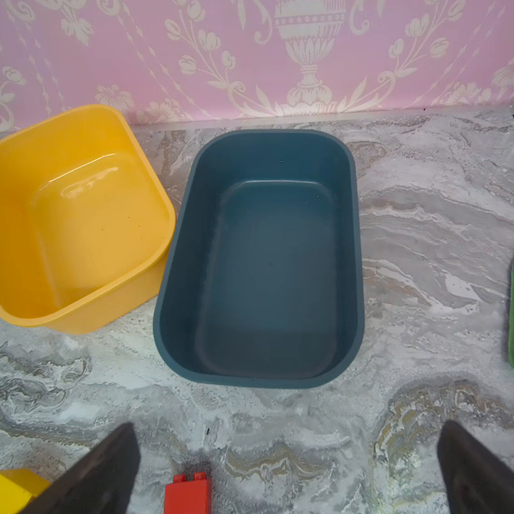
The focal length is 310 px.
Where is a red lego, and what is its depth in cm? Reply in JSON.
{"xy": [188, 495], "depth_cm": 22.7}
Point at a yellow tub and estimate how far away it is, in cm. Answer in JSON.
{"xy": [73, 205], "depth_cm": 37.5}
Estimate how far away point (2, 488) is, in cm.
22.0
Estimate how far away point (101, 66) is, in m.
0.397
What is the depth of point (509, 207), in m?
0.346
